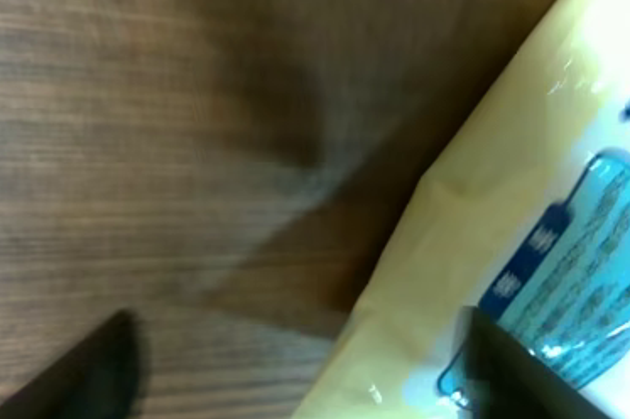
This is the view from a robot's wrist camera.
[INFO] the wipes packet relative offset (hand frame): Right: 6 cm, up: 2 cm, forward: 2 cm.
